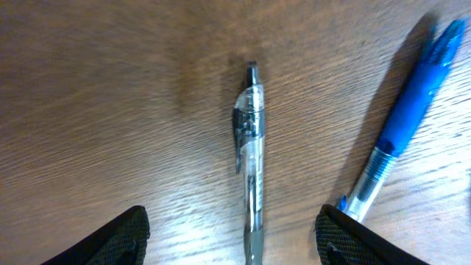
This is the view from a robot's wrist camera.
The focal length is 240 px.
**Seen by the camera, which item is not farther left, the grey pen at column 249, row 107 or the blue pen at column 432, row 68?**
The blue pen

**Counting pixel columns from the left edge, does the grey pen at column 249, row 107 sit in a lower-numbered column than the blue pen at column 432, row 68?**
Yes

